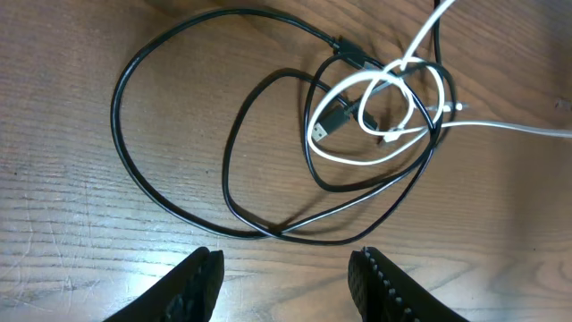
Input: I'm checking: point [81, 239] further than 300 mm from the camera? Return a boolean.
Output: false
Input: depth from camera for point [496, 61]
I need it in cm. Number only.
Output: 31.8
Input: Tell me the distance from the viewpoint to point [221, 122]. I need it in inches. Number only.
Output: 8.3
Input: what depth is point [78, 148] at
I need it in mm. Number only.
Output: 179
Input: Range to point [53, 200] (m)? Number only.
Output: 0.178
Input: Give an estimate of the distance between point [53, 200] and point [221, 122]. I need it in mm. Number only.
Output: 115
